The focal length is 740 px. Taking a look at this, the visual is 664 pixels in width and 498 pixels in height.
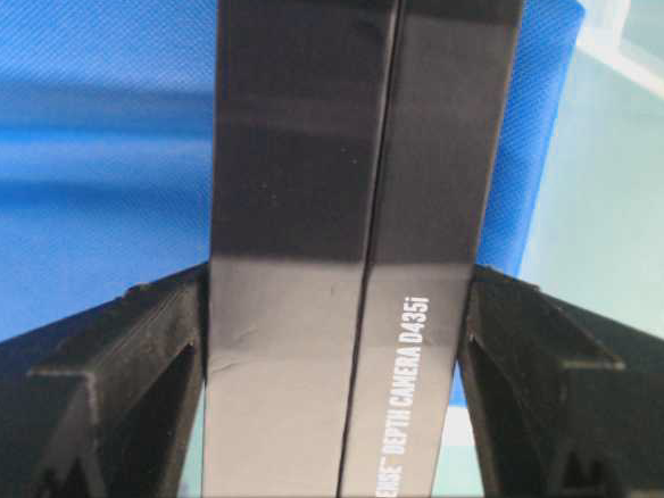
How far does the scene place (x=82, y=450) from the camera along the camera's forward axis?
0.305ft

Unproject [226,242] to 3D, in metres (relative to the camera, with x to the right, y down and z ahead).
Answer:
(-0.020, -0.001, 0.139)

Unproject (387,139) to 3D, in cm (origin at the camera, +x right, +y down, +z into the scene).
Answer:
(1.0, -2.0, 13.2)

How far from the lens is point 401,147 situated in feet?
0.435

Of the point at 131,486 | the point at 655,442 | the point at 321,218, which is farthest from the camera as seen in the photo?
the point at 321,218

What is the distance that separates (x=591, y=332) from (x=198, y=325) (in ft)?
0.245

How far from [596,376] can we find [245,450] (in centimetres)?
8.7

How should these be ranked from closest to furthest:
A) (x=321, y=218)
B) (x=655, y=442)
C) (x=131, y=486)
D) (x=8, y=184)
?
(x=655, y=442) → (x=131, y=486) → (x=321, y=218) → (x=8, y=184)

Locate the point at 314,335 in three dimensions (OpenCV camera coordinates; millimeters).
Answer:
(-4, 17, 147)

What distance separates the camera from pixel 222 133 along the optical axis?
0.132m

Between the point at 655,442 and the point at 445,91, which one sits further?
the point at 445,91

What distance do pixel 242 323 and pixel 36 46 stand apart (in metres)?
0.114

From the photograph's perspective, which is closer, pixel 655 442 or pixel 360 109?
pixel 655 442

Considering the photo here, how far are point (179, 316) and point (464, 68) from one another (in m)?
0.066

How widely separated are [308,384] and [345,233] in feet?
0.111

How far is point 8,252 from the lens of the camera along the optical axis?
0.233m

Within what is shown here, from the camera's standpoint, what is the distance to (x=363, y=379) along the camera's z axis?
150 mm

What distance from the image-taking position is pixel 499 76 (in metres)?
0.128

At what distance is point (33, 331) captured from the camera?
109mm

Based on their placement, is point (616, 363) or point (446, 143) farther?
point (446, 143)

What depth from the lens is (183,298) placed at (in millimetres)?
134

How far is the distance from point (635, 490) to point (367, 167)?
0.073 metres

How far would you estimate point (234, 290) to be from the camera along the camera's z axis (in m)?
0.143
